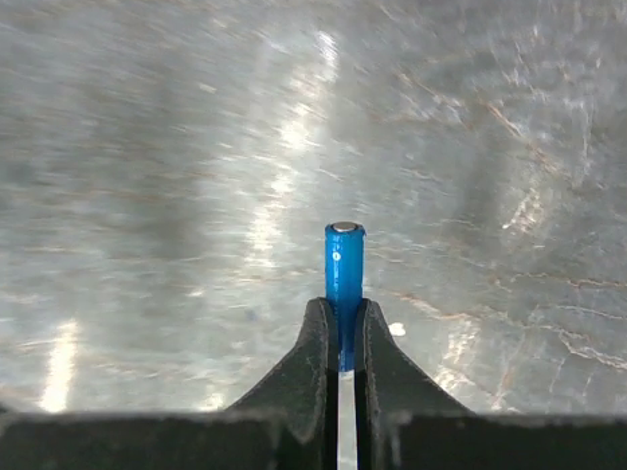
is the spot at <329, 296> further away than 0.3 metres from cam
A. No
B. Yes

A

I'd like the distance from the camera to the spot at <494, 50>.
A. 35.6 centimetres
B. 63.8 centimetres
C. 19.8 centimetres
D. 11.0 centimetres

C

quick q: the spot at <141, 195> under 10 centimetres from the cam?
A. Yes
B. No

B

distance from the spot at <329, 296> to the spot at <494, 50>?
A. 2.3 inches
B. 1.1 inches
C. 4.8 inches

C

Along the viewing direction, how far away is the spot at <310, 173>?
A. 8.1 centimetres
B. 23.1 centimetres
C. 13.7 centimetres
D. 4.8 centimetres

B

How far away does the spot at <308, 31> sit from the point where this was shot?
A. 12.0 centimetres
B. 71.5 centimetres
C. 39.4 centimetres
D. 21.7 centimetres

D

